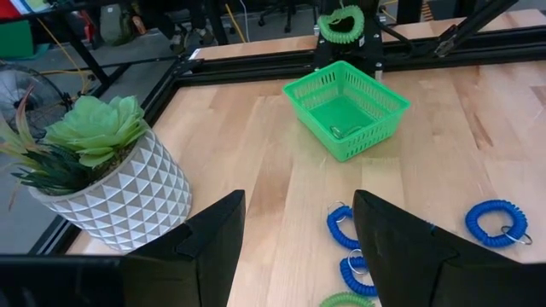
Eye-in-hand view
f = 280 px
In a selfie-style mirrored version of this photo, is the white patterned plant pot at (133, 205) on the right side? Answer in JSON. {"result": "yes"}
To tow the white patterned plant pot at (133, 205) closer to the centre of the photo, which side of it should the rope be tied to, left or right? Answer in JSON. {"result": "right"}
